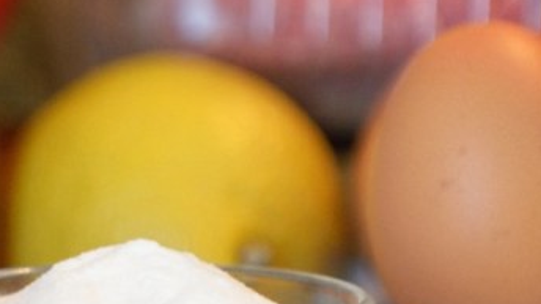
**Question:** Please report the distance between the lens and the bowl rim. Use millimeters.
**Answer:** Close to 453 mm.

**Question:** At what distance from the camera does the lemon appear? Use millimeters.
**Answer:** Somewhere near 502 mm.

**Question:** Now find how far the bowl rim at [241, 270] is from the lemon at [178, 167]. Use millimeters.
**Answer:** That's roughly 52 mm.

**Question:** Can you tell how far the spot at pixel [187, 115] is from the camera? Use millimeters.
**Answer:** Estimated at 509 mm.

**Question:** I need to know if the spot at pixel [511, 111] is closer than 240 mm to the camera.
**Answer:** No.

